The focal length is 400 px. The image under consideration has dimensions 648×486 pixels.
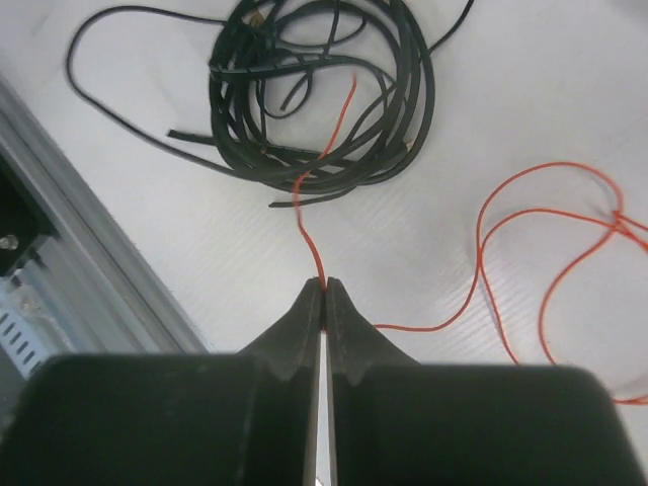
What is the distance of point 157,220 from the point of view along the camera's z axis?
1.013 feet

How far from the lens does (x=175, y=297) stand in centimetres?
30.7

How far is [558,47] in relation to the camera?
0.237 meters

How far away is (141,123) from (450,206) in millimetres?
244

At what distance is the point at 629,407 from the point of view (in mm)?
233

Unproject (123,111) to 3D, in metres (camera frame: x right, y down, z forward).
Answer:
(-0.162, -0.109, 0.314)

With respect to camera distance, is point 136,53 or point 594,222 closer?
point 594,222

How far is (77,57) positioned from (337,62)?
22.6cm

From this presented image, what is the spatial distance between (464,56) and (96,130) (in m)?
0.286

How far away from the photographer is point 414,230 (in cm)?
26.1

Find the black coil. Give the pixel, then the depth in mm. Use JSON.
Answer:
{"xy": [315, 101], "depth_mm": 274}

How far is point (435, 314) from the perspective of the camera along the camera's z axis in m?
0.259

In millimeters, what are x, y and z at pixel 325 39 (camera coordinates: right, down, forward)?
(0, -144, 271)

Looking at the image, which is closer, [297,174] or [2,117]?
[297,174]

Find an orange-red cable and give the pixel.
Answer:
(527, 212)

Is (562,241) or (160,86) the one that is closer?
(562,241)

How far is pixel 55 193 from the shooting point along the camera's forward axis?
1.094ft

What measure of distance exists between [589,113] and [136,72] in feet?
1.060

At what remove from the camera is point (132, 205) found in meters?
0.314
